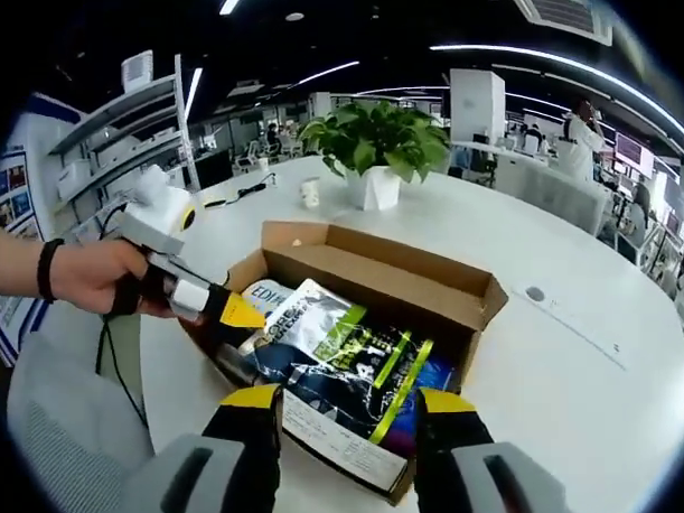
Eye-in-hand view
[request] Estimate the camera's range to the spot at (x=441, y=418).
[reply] 6.3 cm
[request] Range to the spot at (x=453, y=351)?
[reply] 19.1 cm
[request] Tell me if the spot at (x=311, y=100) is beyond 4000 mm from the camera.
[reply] yes
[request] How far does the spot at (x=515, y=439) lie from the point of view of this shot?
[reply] 13.5 cm
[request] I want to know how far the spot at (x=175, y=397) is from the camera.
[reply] 20.9 cm
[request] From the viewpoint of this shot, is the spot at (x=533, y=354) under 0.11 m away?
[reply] no
